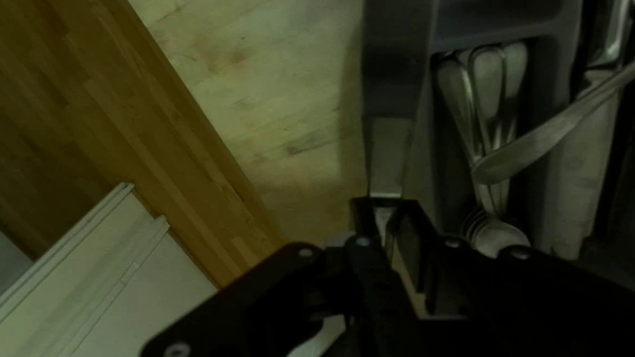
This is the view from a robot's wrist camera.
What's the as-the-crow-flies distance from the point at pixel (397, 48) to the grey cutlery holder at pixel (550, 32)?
93mm

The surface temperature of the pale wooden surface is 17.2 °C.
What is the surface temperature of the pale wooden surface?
17.2 °C

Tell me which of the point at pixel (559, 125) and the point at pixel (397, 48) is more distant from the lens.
The point at pixel (559, 125)

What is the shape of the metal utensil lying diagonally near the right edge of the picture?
It is long and narrow, with a rounded end.

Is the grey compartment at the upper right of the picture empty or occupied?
The compartment is occupied by metal utensils.

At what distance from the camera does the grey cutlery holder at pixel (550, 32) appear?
185mm

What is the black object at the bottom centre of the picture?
It is a gripper.

